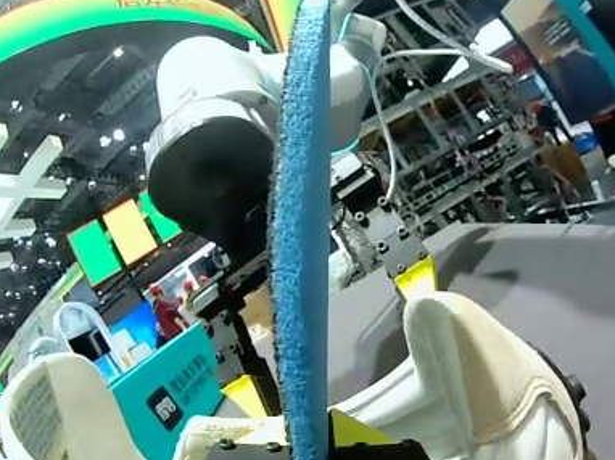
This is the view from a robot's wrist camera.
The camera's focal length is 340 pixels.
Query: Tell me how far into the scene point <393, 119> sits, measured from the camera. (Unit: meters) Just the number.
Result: 2.239
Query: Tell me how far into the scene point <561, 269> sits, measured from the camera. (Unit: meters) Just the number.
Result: 0.275
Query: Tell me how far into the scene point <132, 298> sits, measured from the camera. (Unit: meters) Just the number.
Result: 6.589
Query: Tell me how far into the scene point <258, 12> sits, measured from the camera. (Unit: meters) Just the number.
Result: 4.984
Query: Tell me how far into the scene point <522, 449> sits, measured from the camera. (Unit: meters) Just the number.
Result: 0.063
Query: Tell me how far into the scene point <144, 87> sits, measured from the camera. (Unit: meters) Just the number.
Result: 5.234
